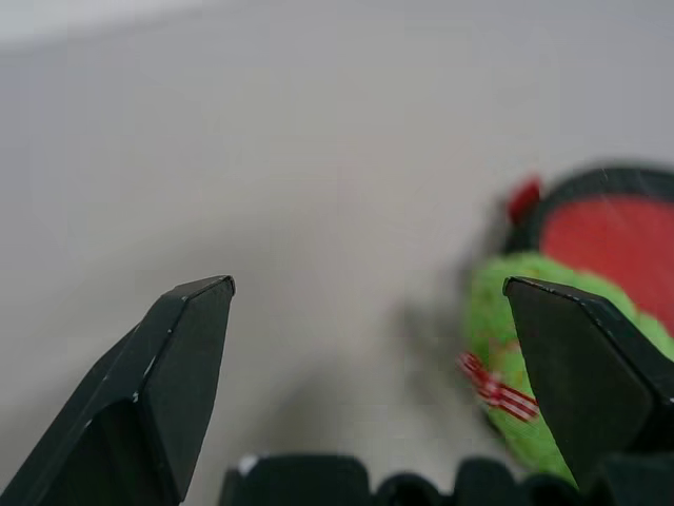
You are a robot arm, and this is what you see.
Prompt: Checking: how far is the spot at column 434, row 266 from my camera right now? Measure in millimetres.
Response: Roughly 185 millimetres.

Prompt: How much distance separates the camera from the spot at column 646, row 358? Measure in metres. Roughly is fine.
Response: The camera is 0.06 metres from the spot at column 646, row 358.

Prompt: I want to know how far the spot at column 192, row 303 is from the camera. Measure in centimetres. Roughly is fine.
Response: Around 8 centimetres.

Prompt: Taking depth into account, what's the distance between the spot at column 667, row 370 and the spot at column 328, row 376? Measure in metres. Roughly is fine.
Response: Around 0.10 metres.

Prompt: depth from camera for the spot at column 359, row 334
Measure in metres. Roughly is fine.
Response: Depth: 0.16 metres.

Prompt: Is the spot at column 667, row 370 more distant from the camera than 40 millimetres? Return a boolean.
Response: true

